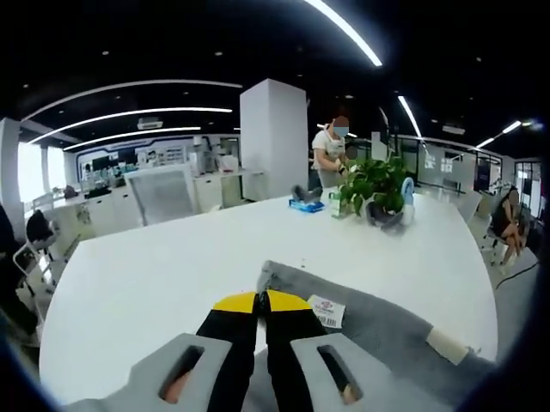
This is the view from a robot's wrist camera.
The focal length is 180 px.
The point at column 146, row 292 has a depth from the camera of 0.31m.
The point at column 144, row 145 has a depth from the camera of 5.02m.
The point at column 295, row 113 has a depth from the camera of 3.35m.
